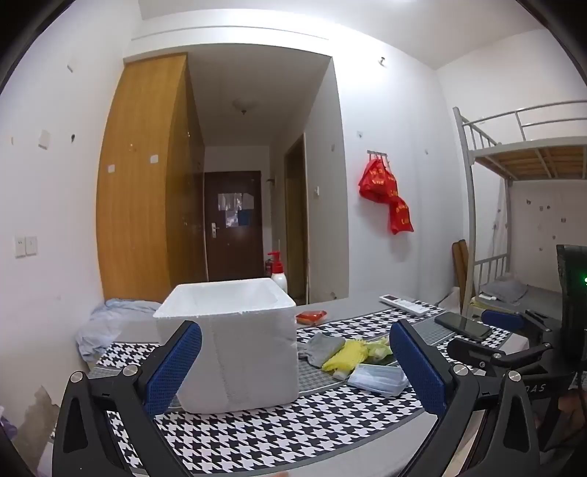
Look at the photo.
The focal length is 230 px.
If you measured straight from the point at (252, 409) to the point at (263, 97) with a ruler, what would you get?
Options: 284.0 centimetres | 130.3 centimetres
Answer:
284.0 centimetres
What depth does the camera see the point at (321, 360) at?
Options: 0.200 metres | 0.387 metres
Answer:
0.387 metres
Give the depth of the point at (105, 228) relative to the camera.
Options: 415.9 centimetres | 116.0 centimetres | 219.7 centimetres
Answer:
116.0 centimetres
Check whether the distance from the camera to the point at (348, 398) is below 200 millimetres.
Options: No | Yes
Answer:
No
